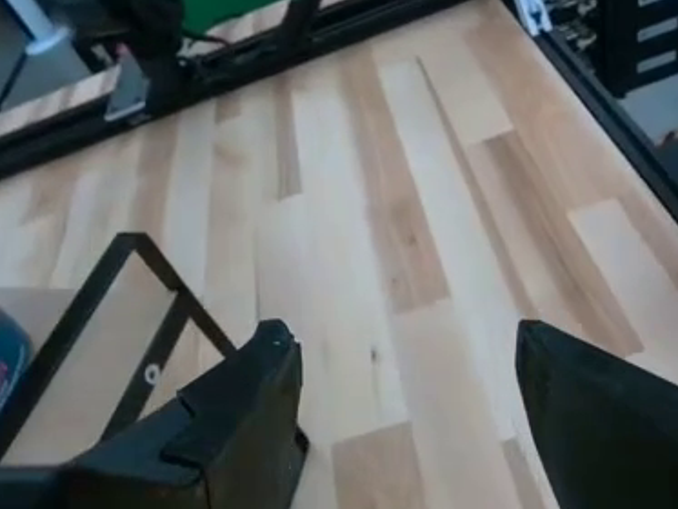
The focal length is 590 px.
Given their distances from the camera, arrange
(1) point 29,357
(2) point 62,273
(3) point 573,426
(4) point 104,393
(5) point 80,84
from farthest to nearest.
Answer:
(5) point 80,84 → (2) point 62,273 → (1) point 29,357 → (4) point 104,393 → (3) point 573,426

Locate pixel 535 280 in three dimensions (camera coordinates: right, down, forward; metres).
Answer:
(0.119, 0.016, 0.354)

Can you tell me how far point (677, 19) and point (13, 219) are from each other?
2.459 ft

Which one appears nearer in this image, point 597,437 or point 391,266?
point 597,437

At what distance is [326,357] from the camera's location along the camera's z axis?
0.369 m

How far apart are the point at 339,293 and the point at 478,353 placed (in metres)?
0.108

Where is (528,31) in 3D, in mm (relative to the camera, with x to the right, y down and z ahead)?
(173, -204, 530)

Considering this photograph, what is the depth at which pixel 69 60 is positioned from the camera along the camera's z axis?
3256 mm

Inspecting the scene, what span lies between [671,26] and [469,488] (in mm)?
596

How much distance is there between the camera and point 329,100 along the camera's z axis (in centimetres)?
56.8

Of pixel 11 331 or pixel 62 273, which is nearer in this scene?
pixel 11 331

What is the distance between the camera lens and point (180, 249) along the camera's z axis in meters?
0.491

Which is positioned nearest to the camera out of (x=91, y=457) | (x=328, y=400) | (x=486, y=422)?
(x=91, y=457)

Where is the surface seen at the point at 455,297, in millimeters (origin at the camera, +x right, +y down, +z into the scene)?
(73, 27, 366)

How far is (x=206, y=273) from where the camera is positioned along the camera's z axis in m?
0.461

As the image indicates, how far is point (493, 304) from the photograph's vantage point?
0.352 m

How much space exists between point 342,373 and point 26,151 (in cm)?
52.9

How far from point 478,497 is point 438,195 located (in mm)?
219

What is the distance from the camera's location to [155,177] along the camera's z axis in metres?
0.583

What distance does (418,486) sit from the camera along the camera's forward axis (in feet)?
0.971

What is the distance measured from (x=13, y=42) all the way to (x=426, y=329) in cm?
433.4

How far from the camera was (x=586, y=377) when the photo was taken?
0.080 m
